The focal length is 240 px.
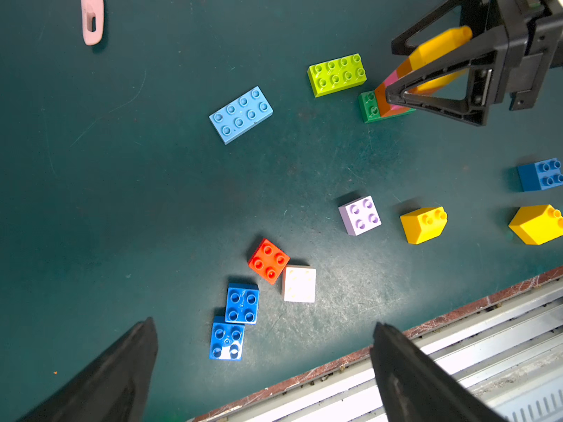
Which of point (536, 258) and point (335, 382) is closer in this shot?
point (335, 382)

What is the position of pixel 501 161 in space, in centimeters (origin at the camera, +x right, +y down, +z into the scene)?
(27.0, -5.8, 31.0)

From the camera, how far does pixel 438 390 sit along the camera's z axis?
65mm

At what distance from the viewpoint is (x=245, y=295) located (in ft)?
0.761

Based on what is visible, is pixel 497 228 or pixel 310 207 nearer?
pixel 310 207

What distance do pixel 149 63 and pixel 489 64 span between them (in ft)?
0.979

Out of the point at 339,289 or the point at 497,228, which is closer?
the point at 339,289

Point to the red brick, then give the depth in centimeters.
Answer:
(269,261), 23.7 centimeters

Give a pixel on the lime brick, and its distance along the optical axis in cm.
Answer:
(336, 75), 26.3 cm

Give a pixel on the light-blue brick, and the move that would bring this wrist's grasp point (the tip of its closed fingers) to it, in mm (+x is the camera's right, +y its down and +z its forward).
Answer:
(240,114), offset (-37, -145, 153)

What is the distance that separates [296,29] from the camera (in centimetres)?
27.3

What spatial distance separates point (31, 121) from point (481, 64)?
39.5cm

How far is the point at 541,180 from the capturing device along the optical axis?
0.976 ft

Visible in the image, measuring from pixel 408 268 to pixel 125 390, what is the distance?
284 millimetres

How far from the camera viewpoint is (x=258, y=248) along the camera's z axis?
24.1 cm

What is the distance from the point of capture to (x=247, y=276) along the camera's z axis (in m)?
0.251

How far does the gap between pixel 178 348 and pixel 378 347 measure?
215 mm

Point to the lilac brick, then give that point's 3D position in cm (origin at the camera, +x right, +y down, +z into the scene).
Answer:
(359, 215), at (8.1, 0.4, 25.6)

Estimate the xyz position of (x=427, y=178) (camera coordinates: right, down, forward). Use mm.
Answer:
(171, -36, 292)

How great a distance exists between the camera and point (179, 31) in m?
0.250

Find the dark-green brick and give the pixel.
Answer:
[369,106]

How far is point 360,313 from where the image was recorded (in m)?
0.270

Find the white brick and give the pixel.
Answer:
(298, 284)
